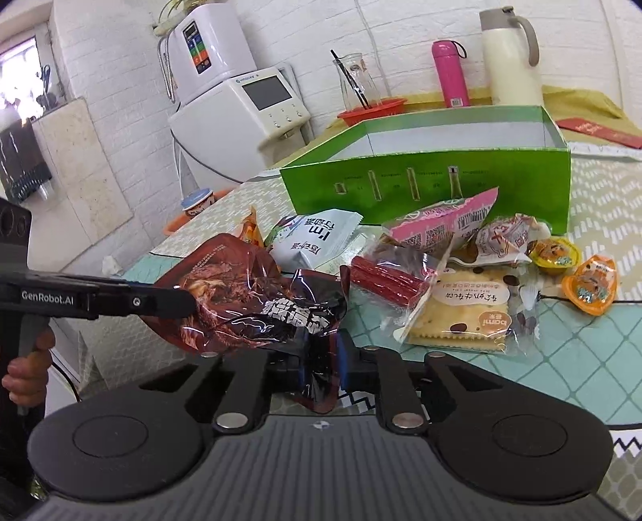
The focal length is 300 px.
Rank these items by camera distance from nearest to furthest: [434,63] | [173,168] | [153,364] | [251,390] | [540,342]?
[251,390], [540,342], [153,364], [434,63], [173,168]

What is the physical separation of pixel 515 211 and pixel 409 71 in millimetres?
676

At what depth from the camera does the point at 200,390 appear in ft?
0.218

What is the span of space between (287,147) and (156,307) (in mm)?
850

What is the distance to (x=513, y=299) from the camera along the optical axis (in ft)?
0.467

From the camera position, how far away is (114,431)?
0.042m

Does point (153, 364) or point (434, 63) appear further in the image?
point (434, 63)

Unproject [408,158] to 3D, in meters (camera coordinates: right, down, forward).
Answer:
(0.068, -0.081, 0.221)

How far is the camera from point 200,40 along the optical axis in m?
0.665

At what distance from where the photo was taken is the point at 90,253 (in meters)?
0.815

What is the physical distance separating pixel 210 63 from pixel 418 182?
0.825m

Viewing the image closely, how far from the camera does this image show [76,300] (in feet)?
0.362

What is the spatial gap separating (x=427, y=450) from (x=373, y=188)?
236 millimetres

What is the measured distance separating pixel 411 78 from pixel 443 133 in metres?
0.443

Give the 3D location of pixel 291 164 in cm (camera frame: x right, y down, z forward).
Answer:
(-3.5, -10.8, 32.1)

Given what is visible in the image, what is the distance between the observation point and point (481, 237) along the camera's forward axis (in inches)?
6.41

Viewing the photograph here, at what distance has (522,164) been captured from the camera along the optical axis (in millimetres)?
170

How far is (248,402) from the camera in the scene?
62 mm

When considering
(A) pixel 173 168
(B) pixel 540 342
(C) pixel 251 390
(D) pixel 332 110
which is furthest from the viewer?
(A) pixel 173 168

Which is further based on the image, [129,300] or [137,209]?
[137,209]

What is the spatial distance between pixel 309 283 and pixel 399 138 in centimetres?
34.2

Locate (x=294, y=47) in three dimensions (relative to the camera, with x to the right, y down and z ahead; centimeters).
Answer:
(-8.9, -67.7, 77.4)
